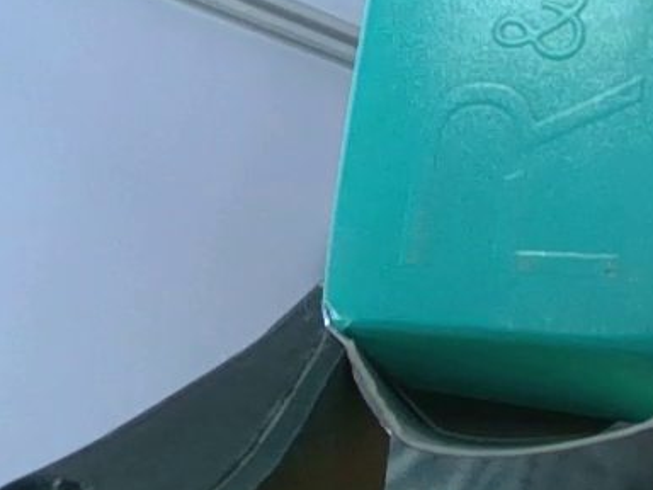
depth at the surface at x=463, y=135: 11 cm.
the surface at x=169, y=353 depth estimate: 93 cm.
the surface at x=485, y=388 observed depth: 12 cm.
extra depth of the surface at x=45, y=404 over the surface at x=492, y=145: 79 cm.
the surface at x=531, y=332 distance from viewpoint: 10 cm.
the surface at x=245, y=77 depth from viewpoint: 96 cm.
